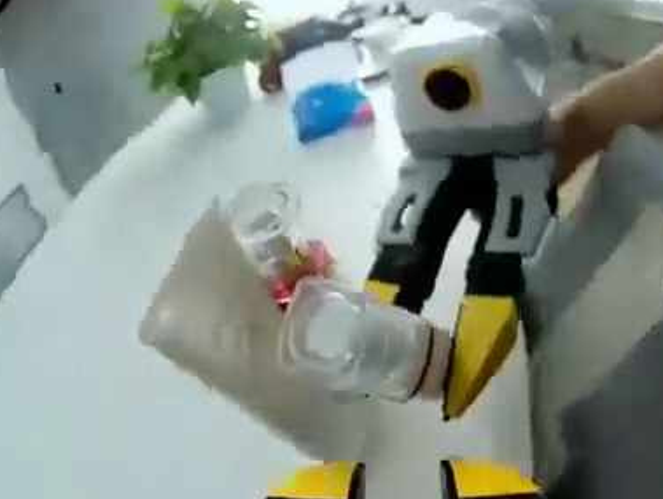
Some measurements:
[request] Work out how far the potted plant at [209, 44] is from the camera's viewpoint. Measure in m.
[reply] It's 0.734 m away.
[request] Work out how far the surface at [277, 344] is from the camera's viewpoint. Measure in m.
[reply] It's 0.149 m away.
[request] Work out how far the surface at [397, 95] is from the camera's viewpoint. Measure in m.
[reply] It's 0.173 m away.
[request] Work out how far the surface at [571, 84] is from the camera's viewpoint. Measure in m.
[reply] It's 1.528 m away.
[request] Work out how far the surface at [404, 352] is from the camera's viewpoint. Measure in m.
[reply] It's 0.107 m away.
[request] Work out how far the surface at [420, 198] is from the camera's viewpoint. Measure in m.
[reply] It's 0.188 m away.
